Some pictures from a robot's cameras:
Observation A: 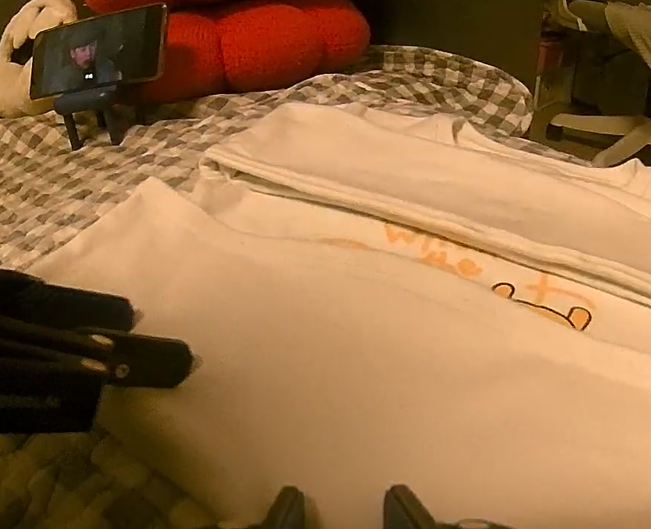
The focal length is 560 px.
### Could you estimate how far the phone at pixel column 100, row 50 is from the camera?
Depth: 493 millimeters.

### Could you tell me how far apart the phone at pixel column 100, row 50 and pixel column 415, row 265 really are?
Around 426 millimeters.

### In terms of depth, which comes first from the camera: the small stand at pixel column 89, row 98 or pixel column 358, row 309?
Pixel column 358, row 309, I think.

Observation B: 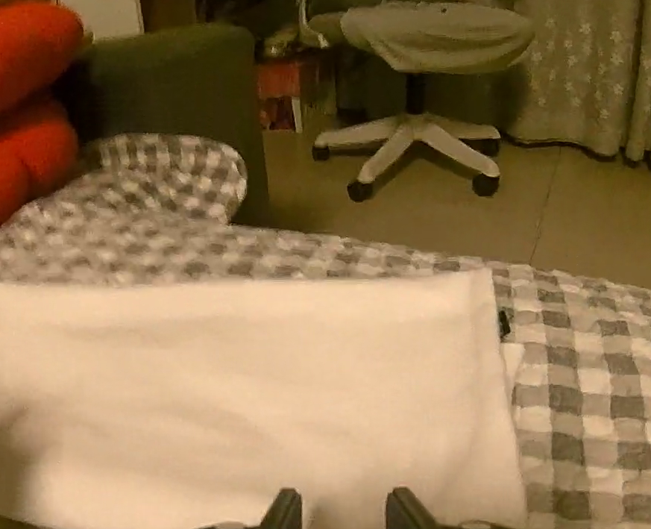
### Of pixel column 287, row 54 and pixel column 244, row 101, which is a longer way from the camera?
It's pixel column 287, row 54.

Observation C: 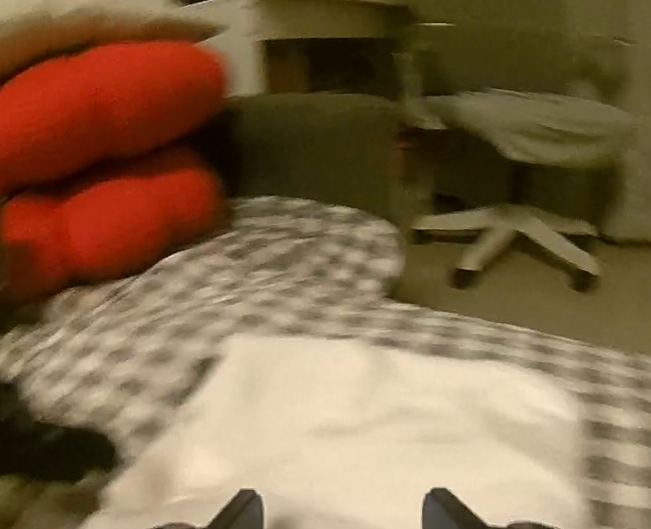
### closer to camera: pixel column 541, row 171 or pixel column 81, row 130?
Pixel column 81, row 130.

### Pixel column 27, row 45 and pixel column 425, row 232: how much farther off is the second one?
Pixel column 425, row 232 is farther by 1172 millimeters.

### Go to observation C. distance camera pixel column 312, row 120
662 millimeters, roughly.

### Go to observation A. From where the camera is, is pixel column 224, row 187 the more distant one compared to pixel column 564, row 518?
yes

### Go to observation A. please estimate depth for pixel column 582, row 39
Depth: 1743 millimeters.

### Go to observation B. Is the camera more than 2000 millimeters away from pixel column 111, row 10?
no

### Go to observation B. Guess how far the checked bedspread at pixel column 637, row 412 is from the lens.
Looks like 244 millimeters.

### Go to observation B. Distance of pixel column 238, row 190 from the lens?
Roughly 628 millimeters from the viewpoint.

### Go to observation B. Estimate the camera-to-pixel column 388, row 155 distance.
Depth: 1485 millimeters.

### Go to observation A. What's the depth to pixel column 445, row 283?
Approximately 228 millimeters.

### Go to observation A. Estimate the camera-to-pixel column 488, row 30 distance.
I'd estimate 657 millimeters.

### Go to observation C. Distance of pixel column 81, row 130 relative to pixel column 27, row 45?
Around 135 millimeters, point to point.

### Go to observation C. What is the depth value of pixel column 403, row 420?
It's roughly 233 millimeters from the lens.

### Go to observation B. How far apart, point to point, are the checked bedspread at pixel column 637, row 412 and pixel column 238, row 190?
They're about 488 millimeters apart.

